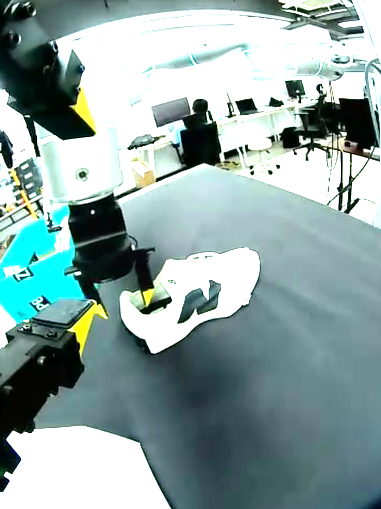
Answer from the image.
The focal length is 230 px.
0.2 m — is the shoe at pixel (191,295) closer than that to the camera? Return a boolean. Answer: False
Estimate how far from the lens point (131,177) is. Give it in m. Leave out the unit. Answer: 3.27
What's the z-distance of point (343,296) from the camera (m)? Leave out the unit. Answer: 0.35
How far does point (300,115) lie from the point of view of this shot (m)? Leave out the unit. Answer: 2.51
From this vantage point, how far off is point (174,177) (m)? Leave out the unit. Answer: 1.15
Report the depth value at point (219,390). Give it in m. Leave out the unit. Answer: 0.30
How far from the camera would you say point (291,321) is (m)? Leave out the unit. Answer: 0.36
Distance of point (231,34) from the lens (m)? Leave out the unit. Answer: 0.36
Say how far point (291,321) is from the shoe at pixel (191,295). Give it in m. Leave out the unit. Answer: 0.18
